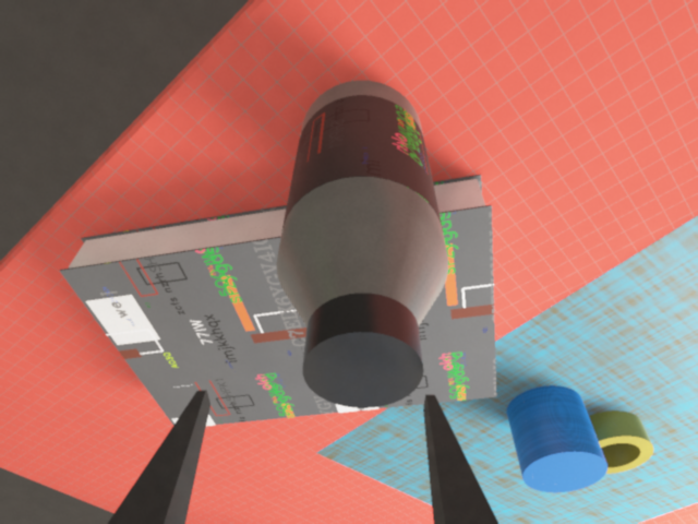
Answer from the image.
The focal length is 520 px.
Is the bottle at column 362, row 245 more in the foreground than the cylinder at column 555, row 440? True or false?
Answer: True.
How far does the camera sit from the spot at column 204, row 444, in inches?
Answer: About 15.1 inches.
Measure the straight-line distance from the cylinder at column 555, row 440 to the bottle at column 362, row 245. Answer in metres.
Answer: About 0.232 metres.
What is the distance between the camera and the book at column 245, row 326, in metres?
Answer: About 0.263 metres.
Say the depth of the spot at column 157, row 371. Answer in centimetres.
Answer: About 28.7 centimetres.
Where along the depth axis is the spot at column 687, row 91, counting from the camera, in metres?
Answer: About 0.207 metres.
